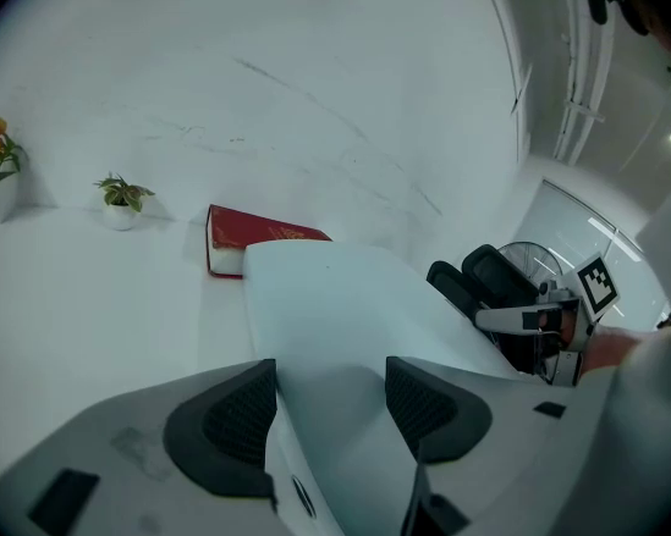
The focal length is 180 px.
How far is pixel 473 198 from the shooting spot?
101.0 centimetres

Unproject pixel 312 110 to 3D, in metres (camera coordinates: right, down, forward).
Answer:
(-0.044, -0.314, 0.300)

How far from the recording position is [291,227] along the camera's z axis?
403 millimetres

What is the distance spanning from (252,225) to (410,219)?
62.7 cm

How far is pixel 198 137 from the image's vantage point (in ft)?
0.732

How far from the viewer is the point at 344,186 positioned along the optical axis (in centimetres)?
45.6

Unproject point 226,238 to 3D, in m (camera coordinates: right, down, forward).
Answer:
(-0.143, -0.039, 0.220)

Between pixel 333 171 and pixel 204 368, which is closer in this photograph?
pixel 204 368

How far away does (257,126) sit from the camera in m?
0.268

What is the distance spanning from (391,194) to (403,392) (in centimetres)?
60.5

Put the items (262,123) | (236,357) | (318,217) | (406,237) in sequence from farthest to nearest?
1. (406,237)
2. (318,217)
3. (262,123)
4. (236,357)

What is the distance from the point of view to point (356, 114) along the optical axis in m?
0.348

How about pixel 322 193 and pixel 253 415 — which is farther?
pixel 322 193

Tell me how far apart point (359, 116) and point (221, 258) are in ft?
1.379

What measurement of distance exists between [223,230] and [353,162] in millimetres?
354

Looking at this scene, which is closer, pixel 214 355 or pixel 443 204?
pixel 214 355

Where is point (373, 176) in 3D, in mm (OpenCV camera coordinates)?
(109, -261, 489)

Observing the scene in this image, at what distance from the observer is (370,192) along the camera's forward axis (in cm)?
52.0

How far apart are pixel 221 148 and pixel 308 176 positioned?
0.189 m

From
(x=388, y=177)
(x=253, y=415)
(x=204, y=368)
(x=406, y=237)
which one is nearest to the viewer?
(x=253, y=415)

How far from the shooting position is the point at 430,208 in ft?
2.512

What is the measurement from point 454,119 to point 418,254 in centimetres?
66.5

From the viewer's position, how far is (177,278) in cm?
18.7
